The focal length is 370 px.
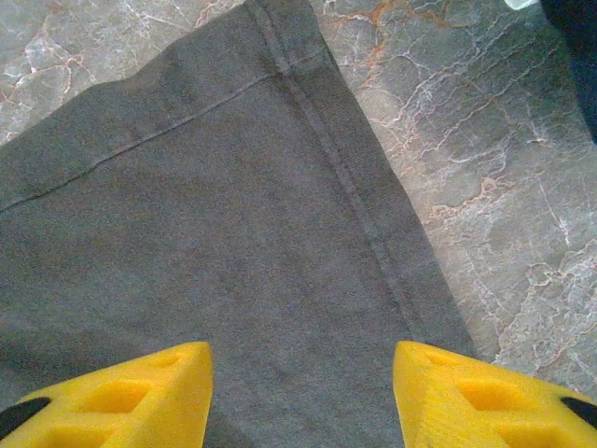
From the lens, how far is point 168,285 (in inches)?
6.17

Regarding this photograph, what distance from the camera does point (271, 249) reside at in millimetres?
155

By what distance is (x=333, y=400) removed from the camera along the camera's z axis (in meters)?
0.16

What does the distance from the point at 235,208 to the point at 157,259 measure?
0.132 ft

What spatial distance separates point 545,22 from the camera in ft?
0.48

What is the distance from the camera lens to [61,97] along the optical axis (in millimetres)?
151

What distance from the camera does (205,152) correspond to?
0.498 ft

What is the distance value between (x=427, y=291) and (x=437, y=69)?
0.302 feet

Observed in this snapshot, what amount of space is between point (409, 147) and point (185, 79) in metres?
0.10

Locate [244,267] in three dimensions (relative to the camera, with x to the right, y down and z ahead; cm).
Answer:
(-2.4, 2.0, 15.6)

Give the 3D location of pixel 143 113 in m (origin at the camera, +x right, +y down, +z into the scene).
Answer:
(-0.066, -0.045, 0.151)

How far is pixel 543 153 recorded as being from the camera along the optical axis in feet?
0.49

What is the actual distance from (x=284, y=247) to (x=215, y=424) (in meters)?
0.09

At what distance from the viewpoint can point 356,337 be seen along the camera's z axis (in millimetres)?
158

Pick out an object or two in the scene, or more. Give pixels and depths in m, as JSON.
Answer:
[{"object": "navy cloth", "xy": [573, 37], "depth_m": 0.088}, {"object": "stitched hem", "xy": [351, 186], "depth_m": 0.152}]
